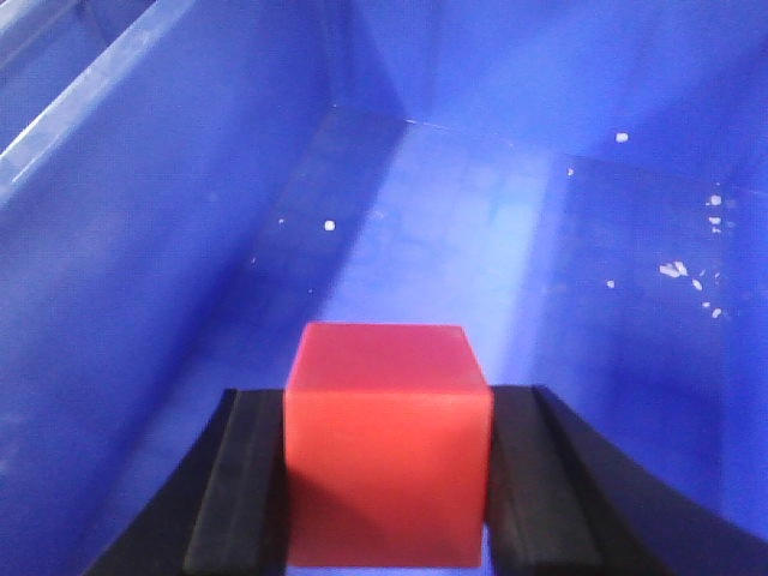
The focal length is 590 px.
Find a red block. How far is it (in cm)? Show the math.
Position in the image: (390, 402)
Edge pixels: (286, 444), (489, 444)
Apparent span = 489 - 286 = 203 px
Real span ≈ 3.4 cm
Distance from the camera = focal length · real span / apparent span = 590 · 3.4 / 203 = 9.9 cm
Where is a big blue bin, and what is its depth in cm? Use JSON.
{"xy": [534, 174], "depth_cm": 45.3}
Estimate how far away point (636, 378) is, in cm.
35.3
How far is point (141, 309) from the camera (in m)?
0.31
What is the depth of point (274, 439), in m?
0.10
